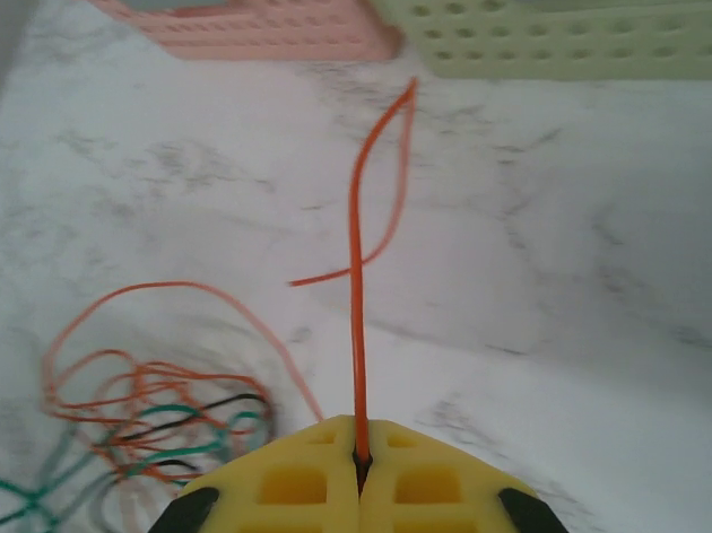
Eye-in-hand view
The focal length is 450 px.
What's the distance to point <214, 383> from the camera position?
25.5cm

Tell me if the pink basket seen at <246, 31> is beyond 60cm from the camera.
no

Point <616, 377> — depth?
16.7cm

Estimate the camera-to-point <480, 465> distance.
7.0cm

